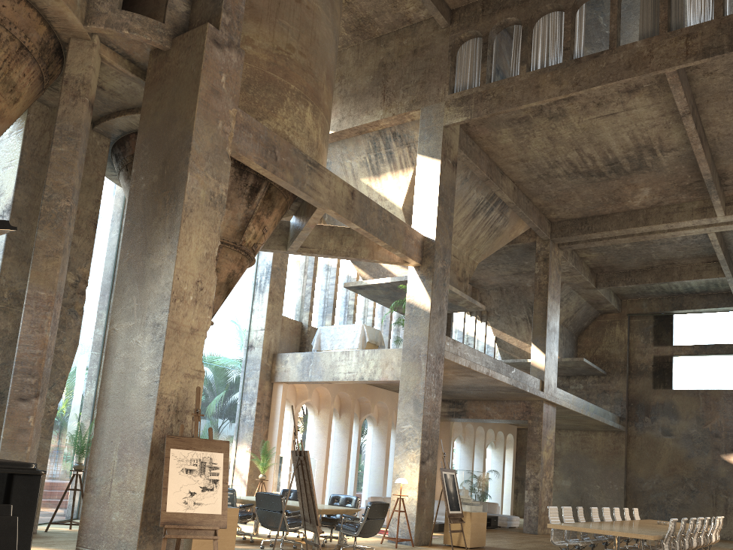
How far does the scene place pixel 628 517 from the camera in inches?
591

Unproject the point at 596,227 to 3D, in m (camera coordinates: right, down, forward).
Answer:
(6.76, -1.37, 19.80)

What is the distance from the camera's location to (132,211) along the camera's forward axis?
8290 mm

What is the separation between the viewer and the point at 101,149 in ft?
36.2

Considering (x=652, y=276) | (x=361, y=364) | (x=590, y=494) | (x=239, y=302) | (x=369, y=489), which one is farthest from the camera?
(x=239, y=302)

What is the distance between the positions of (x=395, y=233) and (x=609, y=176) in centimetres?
736

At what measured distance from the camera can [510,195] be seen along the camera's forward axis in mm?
18061

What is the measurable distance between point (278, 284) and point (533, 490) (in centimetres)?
935

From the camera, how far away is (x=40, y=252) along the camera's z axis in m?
7.89

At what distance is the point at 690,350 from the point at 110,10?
80.2ft

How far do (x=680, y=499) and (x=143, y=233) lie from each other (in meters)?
23.9

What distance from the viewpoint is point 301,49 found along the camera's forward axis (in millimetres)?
11483

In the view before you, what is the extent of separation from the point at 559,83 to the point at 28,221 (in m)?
9.82

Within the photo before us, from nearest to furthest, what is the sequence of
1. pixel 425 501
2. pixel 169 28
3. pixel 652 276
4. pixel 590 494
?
pixel 169 28, pixel 425 501, pixel 652 276, pixel 590 494

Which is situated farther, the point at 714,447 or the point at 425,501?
the point at 714,447

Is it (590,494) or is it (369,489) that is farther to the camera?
(590,494)

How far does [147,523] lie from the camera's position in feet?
22.2

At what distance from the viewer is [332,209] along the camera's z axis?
11.6m

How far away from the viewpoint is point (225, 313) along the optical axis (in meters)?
60.6

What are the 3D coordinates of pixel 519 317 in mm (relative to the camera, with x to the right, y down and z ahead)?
(6047, 1679, 26067)

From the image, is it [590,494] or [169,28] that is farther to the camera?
[590,494]

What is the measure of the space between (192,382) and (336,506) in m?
4.68

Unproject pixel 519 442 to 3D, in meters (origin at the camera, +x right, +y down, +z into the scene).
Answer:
(6.76, 7.32, 28.36)
